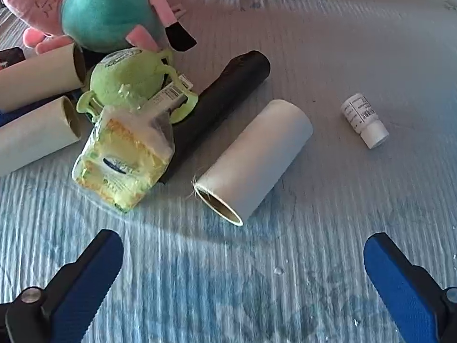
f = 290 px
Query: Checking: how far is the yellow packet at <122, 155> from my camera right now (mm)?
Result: About 191 millimeters from the camera.
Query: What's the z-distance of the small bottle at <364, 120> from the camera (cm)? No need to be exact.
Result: Roughly 26 centimeters.
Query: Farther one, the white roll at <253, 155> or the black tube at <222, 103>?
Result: The black tube is farther.
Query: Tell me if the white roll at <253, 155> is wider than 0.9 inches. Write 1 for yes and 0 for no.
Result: 1
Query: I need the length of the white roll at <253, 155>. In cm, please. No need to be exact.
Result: Roughly 11 centimeters at its longest.
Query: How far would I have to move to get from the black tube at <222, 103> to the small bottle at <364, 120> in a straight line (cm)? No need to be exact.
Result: About 13 centimeters.
